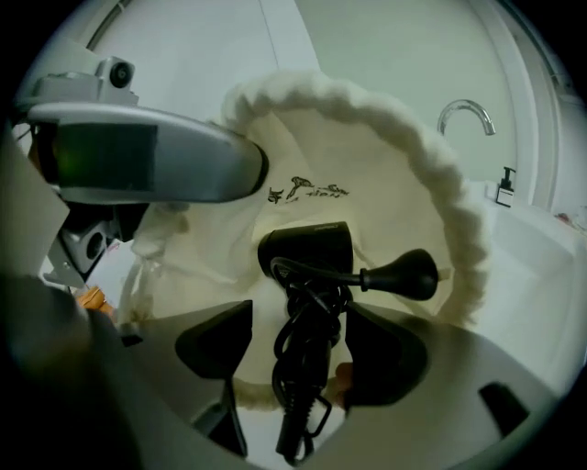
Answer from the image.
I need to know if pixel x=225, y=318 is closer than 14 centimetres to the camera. yep
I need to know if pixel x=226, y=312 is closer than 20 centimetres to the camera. yep
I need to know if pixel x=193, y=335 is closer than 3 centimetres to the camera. nope
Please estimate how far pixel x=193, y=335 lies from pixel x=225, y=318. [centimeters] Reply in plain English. It comes to 2.4 centimetres.
